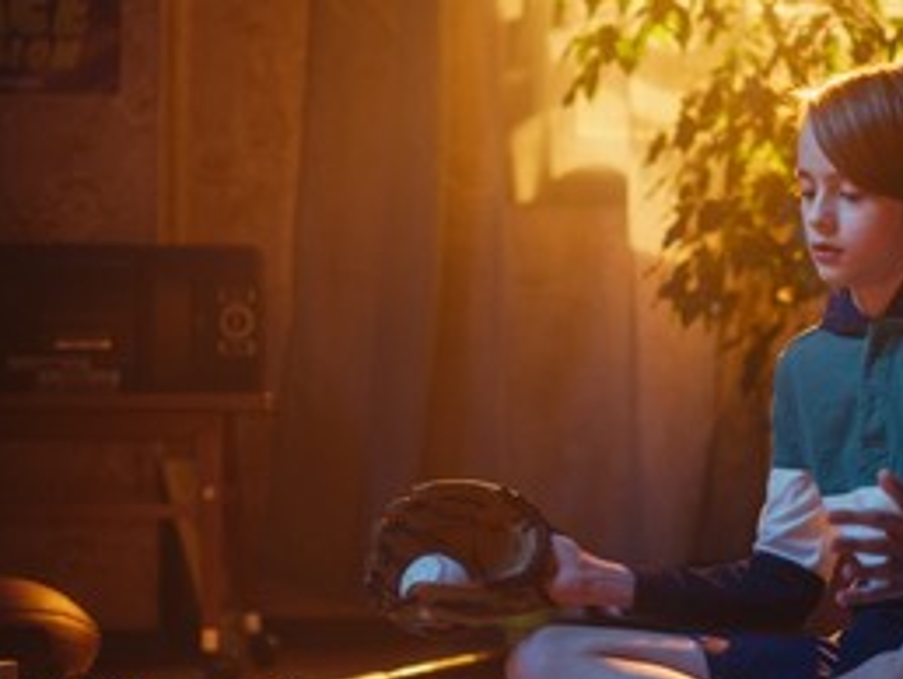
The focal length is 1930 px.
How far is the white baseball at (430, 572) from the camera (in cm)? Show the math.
Edge pixels: (397, 589), (470, 575)
Actual size: about 6.8 cm
Size in the image = sqrt((470 - 397)^2 + (589 - 575)^2) = 74 px
Distance from the camera = focal length * actual size / size in the image = 1930 * 6.8 / 74 = 177.4 cm
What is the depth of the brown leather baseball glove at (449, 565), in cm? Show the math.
Edge pixels: (367, 561), (555, 561)
Actual size: about 17.6 cm
Size in the image = 555 - 367 = 188 px
Distance from the camera = focal length * actual size / size in the image = 1930 * 17.6 / 188 = 180.7 cm
